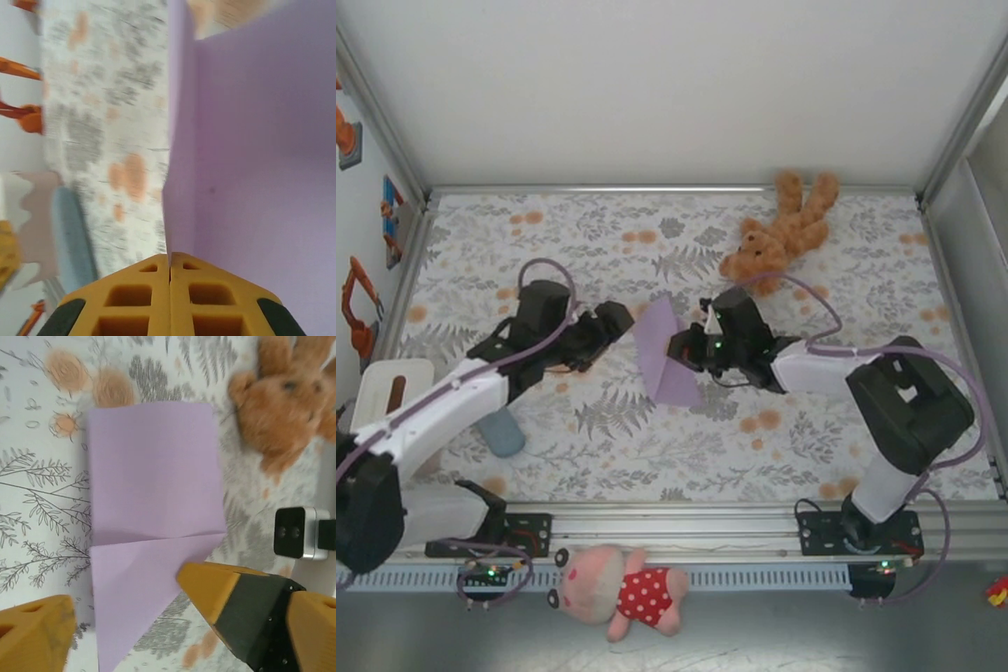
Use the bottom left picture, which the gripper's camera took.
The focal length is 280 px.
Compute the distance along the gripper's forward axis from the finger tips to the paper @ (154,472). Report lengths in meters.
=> About 0.12 m along the axis.
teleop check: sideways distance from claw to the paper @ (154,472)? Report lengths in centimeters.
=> 2 cm to the left, approximately.
